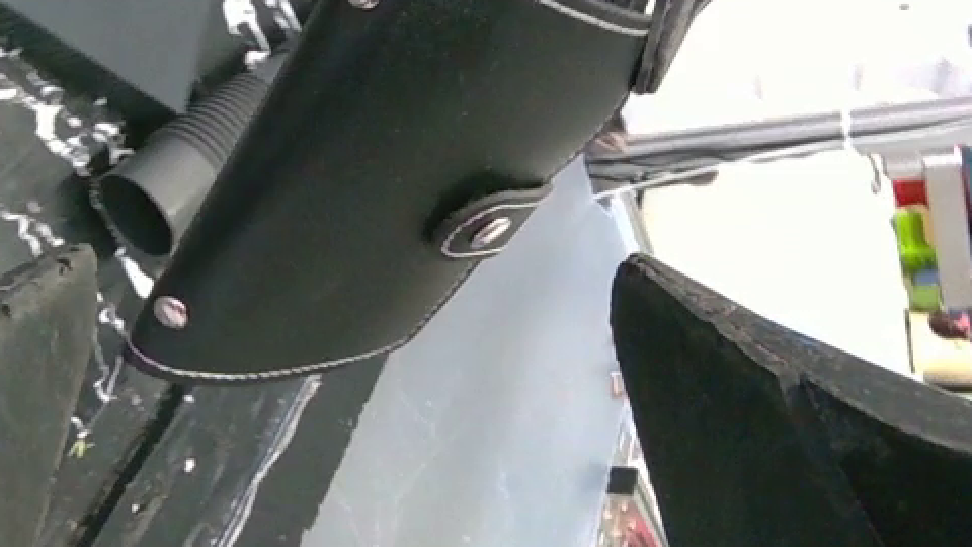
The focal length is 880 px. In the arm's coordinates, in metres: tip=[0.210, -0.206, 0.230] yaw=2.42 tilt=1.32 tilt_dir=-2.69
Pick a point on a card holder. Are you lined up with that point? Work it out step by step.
Card holder: pixel (391, 169)
Where the gripper would land if lowered straight down: (172, 271)
Gap right in the image ≈ 0.015 m
Gap up in the image ≈ 0.018 m
Image right, in the arm's axes = (cos(yaw), sin(yaw)) = (cos(2.42), sin(2.42)) = (-0.751, 0.661)
Image up, in the arm's axes = (-sin(yaw), cos(yaw)) = (-0.661, -0.751)
Move = gap right · image right + gap up · image up = 0.015 · (-0.751, 0.661) + 0.018 · (-0.661, -0.751) = (-0.023, -0.004) m
Goal = tip + move = (0.210, -0.206) + (-0.023, -0.004) = (0.187, -0.210) m
Length of the move = √((-0.023)² + (-0.004)²) = 0.023 m
Lined up (within 0.02 m)? 0.023 ≥ 0.02, so no
